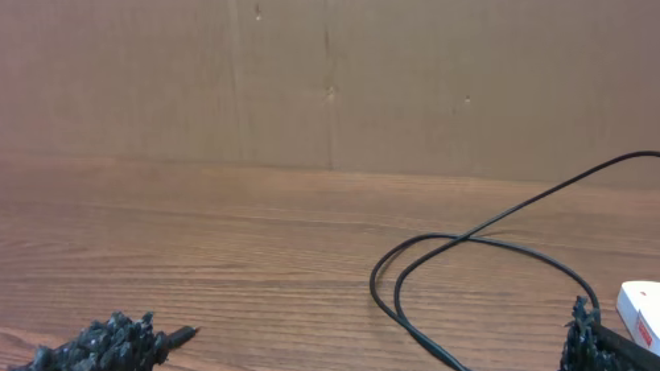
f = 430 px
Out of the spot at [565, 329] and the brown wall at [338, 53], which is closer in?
the spot at [565, 329]
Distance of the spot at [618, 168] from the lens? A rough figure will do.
56 cm
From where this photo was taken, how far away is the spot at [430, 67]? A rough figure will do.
57 cm
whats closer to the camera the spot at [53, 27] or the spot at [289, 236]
the spot at [289, 236]
